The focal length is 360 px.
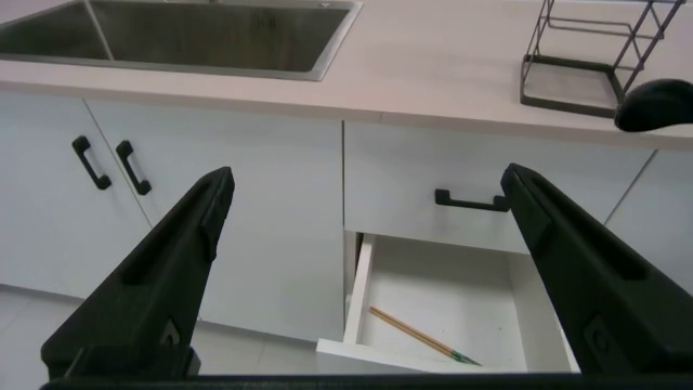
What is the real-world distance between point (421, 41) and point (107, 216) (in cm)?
68.3

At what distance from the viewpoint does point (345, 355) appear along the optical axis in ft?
1.498

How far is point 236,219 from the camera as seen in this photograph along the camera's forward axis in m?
0.631

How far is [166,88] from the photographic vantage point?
47.8cm

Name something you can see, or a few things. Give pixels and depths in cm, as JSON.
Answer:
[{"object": "open drawer", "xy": [357, 293], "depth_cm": 56.1}]

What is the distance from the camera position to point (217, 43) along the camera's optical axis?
869mm

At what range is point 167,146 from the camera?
21.51 inches

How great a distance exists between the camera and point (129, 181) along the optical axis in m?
0.615

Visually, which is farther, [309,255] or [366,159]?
[309,255]

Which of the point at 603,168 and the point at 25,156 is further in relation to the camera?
the point at 25,156

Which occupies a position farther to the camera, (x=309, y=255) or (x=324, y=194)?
(x=309, y=255)

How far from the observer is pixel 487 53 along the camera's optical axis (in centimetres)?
57.3

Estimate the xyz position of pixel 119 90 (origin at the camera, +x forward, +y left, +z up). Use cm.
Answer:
(47.7, 30.4, 15.0)

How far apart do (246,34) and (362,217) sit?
56.6 centimetres

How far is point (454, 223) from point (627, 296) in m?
0.487

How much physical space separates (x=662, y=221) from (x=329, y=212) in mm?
469

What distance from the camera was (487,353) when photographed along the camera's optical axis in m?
0.628

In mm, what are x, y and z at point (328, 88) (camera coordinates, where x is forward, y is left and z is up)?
(476, 21, 152)
